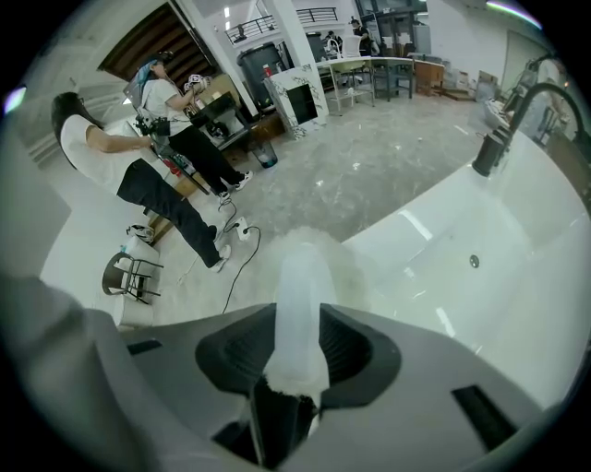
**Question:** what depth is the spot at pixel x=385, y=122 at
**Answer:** ~123.5 centimeters

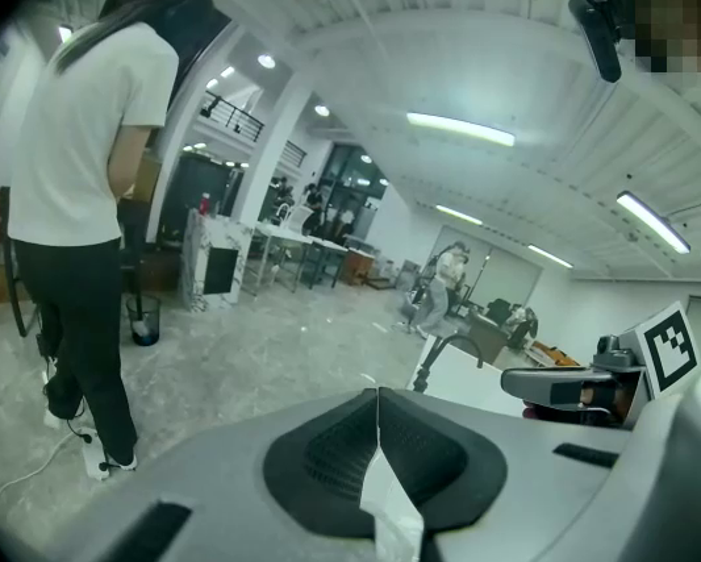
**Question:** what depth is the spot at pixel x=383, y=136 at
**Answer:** ~313.6 centimeters

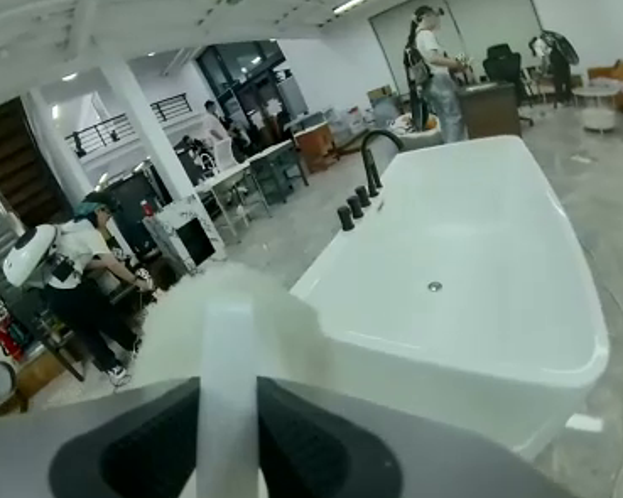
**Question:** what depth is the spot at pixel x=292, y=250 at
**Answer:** ~229.8 centimeters

